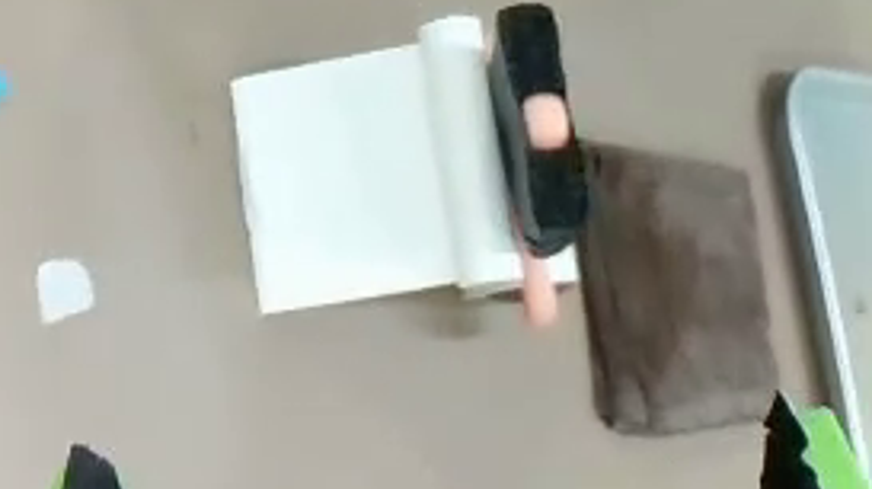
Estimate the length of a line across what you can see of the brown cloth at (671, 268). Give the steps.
Physical span ≈ 16.3 cm
Edge pixels: (658, 153), (690, 429)
Span in pixels = √((690 − 658)² + (429 − 153)²) = 278 px
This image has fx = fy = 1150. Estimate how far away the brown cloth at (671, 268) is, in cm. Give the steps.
Distance from the camera = focal length × physical span ÷ span in pixels = 1150 × 16.3 ÷ 278 = 67.4 cm
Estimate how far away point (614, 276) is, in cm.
62.1
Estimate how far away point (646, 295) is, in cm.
63.2
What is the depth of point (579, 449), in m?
0.584
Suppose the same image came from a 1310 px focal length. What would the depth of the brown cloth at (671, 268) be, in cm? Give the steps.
Distance from the camera = focal length × physical span ÷ span in pixels = 1310 × 16.3 ÷ 278 = 76.8 cm
